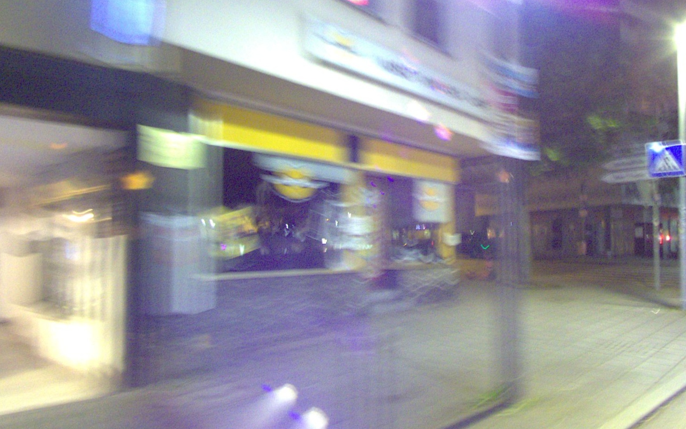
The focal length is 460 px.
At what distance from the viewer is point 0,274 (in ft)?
29.3

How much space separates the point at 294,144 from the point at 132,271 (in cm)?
344

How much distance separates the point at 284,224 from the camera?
46.4 ft

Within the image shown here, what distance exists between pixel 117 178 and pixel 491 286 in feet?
32.7

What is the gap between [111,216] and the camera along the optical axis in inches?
183

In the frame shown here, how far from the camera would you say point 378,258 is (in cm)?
930

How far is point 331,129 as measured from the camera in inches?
309

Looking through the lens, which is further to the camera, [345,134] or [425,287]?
[425,287]

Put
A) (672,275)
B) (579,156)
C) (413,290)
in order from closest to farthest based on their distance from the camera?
(413,290)
(579,156)
(672,275)

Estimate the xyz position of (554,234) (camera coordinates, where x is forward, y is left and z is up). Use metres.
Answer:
(32.17, -15.00, -1.33)

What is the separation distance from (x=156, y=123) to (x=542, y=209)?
31349 millimetres

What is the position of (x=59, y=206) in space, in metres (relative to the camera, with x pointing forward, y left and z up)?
(5.69, 3.43, 0.09)

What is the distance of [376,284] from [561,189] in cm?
2399

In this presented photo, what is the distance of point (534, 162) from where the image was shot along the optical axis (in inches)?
455

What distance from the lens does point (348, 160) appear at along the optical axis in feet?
26.4

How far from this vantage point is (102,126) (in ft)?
15.1

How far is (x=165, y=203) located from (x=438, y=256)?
6456 millimetres

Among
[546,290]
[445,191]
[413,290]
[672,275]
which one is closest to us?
[413,290]

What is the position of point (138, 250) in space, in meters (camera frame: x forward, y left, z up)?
(4.64, 2.03, -0.35)

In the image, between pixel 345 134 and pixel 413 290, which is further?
pixel 413 290

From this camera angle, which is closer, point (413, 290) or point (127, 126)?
point (127, 126)

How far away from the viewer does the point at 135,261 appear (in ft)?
15.1

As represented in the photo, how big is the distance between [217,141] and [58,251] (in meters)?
2.35
